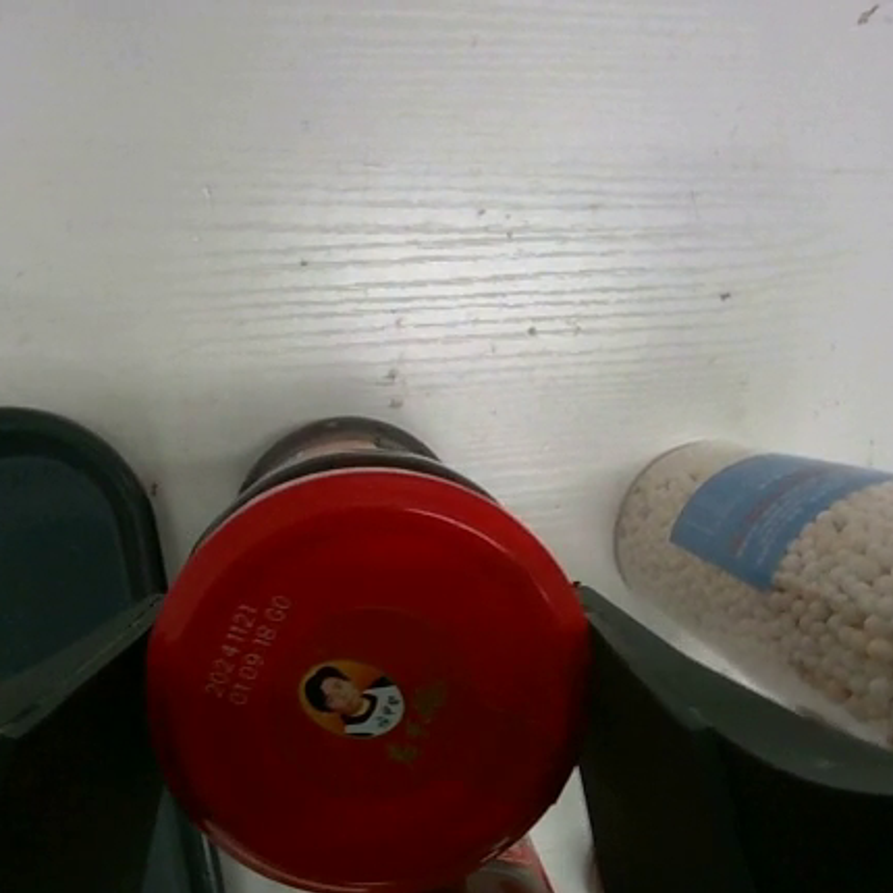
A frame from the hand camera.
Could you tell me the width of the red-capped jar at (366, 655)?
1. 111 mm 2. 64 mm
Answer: 2.
